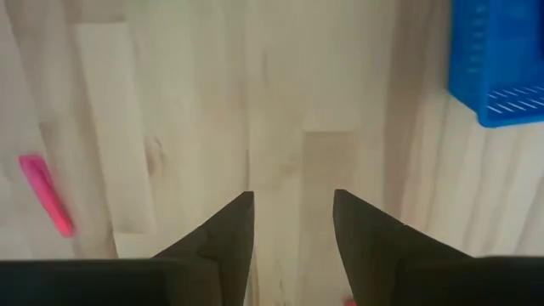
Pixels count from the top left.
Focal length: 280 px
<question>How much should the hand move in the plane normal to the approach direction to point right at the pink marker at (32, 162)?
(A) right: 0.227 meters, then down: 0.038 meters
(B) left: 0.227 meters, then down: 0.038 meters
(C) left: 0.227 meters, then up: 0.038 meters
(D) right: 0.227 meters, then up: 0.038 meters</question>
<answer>(B) left: 0.227 meters, then down: 0.038 meters</answer>
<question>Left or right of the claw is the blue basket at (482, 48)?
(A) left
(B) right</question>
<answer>(B) right</answer>
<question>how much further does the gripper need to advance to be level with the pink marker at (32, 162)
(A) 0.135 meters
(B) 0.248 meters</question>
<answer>(A) 0.135 meters</answer>
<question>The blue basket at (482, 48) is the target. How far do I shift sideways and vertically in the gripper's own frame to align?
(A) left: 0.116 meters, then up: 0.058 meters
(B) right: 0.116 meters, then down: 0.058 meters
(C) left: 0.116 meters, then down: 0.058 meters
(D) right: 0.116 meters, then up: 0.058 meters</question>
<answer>(D) right: 0.116 meters, then up: 0.058 meters</answer>
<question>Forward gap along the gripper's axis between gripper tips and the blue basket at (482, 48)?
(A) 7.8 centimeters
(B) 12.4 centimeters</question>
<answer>(A) 7.8 centimeters</answer>
